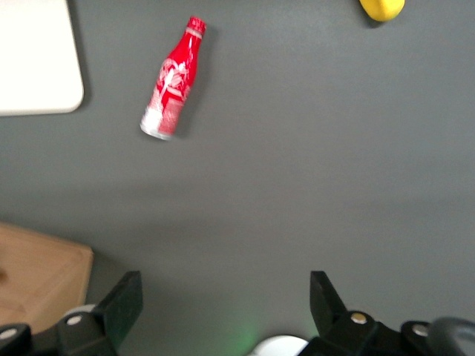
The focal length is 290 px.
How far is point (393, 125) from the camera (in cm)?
50.2
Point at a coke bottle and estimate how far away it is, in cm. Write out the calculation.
Location: (177, 74)
Opposite edges: (154, 136), (198, 18)
Size in pixels = √((198 − 154)² + (136 − 18)²) = 126 px
Actual size ≈ 18.7 cm
Distance from the camera = focal length × actual size ÷ size in pixels = 290 × 18.7 ÷ 126 = 43.0 cm
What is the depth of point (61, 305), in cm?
46.6
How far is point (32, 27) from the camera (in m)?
0.441
